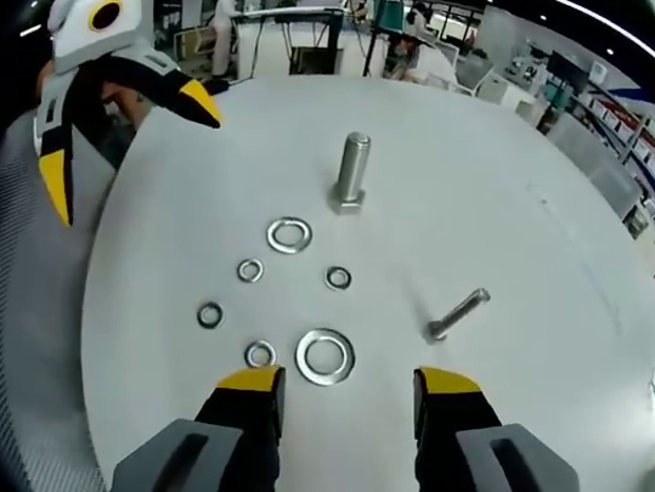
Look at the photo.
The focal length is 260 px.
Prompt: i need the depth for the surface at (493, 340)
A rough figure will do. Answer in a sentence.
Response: Along the camera's viewing axis, the surface at (493, 340) is 15 centimeters out.

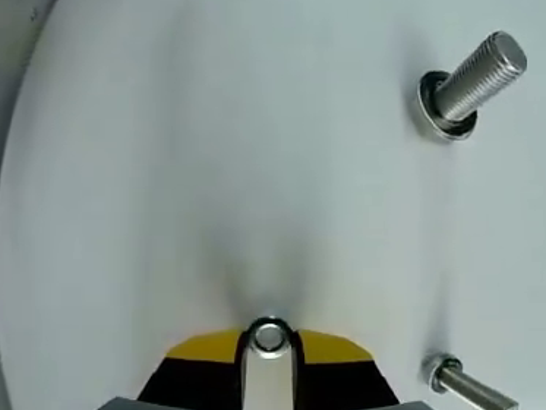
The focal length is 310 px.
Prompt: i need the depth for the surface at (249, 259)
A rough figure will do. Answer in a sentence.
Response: Along the camera's viewing axis, the surface at (249, 259) is 13 centimeters out.

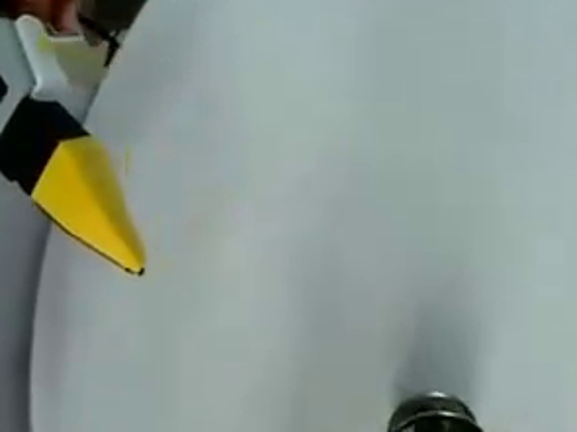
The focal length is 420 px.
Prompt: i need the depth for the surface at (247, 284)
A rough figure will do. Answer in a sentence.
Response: Along the camera's viewing axis, the surface at (247, 284) is 19 centimeters out.

